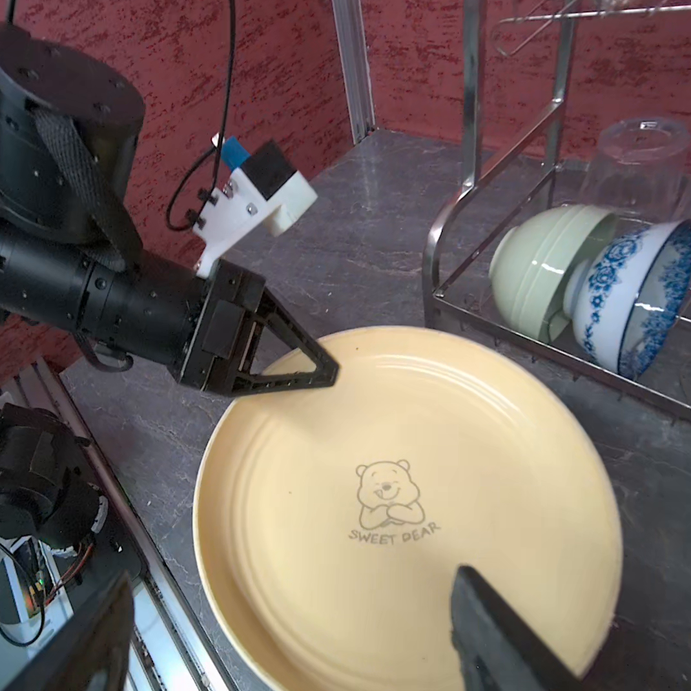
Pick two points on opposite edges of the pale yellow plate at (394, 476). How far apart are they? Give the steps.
True size ~ 19.3 cm
Edges: (228, 635), (583, 431)
Size in pixels = sqrt((583 - 228)**2 + (635 - 431)**2) = 409 px
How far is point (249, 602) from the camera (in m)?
0.214
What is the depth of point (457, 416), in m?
0.258
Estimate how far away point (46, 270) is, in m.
0.217
